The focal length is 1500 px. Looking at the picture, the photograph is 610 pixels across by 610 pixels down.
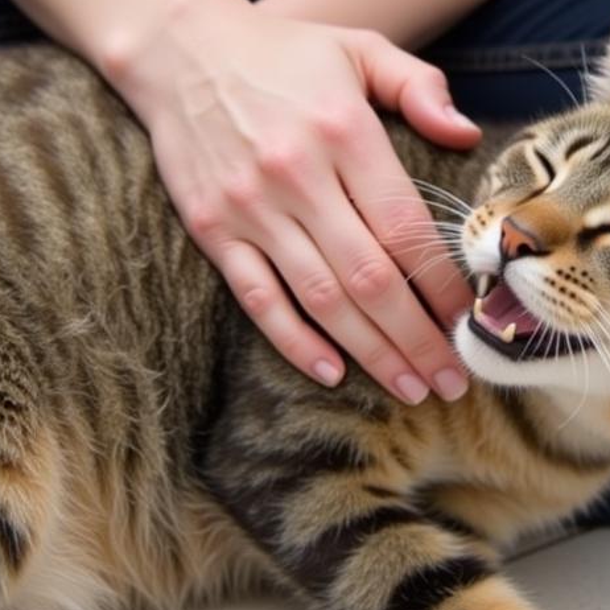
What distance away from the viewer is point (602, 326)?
3.54 feet

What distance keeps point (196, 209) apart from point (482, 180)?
0.84ft

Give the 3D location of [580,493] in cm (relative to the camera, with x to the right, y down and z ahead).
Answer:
(23, 15, 125)

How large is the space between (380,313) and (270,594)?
266 millimetres

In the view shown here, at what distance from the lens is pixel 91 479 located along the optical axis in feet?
3.86

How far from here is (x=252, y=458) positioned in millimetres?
1165

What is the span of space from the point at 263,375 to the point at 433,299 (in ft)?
0.48

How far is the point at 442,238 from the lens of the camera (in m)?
1.20

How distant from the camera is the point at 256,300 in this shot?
1.16 metres

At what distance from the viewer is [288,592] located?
3.94ft

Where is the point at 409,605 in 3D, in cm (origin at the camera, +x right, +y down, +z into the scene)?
(8, 22, 113)

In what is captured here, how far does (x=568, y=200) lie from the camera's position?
3.78 ft

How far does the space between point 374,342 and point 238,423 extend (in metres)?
0.13

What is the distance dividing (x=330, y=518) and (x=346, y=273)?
183 mm

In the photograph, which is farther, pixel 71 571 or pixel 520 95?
pixel 520 95

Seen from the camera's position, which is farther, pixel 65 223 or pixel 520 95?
pixel 520 95

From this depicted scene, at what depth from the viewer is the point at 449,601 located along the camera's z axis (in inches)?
44.4

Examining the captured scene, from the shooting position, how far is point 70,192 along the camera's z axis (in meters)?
1.21

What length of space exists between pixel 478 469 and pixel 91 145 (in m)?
0.41

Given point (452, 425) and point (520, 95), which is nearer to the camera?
point (452, 425)

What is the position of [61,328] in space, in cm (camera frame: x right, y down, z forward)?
(-18, 2, 115)
